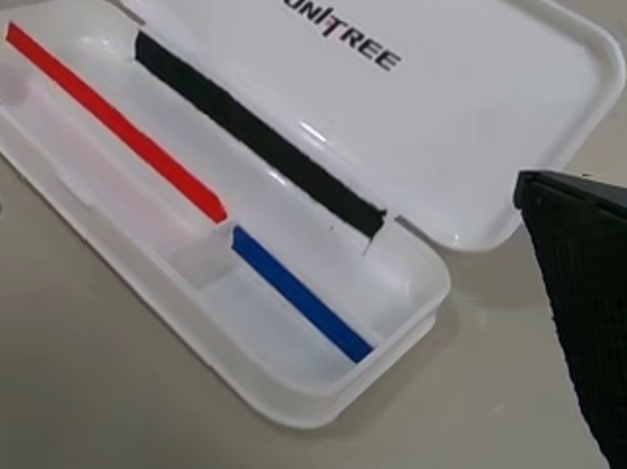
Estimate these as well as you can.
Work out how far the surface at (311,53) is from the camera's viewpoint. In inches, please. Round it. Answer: 10 in
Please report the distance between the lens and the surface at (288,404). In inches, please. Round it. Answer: 8 in
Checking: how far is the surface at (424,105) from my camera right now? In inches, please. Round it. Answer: 10 in
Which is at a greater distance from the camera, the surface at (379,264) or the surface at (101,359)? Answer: the surface at (379,264)
